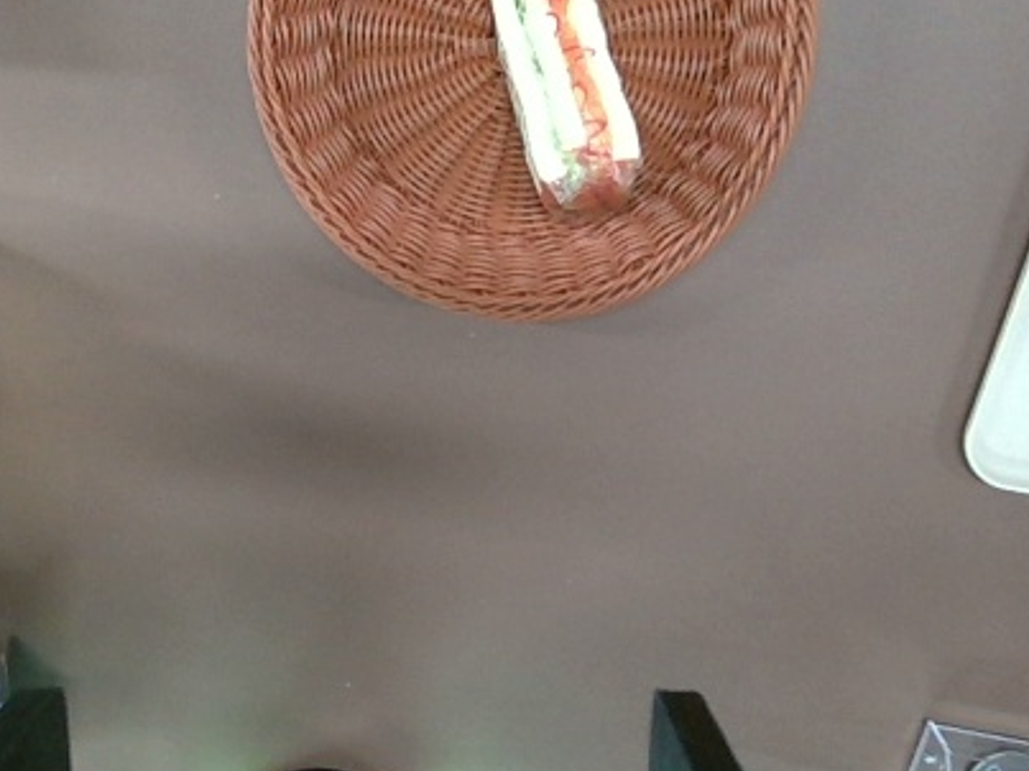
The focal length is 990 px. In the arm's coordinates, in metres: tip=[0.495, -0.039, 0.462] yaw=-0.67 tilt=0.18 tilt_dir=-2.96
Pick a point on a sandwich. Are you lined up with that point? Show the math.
Sandwich: pixel (563, 67)
Going straight down, the gripper lands at: (504, 256)
Offset right in the image ≈ 0.030 m
Offset up in the image ≈ 0.103 m
Image right, in the arm's axes = (cos(yaw), sin(yaw)) = (cos(-0.67), sin(-0.67)) = (0.784, -0.621)
Image up, in the arm's axes = (-sin(yaw), cos(yaw)) = (0.621, 0.784)
Move = offset right * image right + offset up * image up = 0.030 * (0.784, -0.621) + 0.103 * (0.621, 0.784) = (0.087, 0.062) m
Goal = tip + move = (0.495, -0.039) + (0.087, 0.062) = (0.582, 0.023) m
Length of the move = sqrt(0.087^2 + 0.062^2) = 0.107 m
Lined up (within 0.02 m)? 0.107 >= 0.02, so no
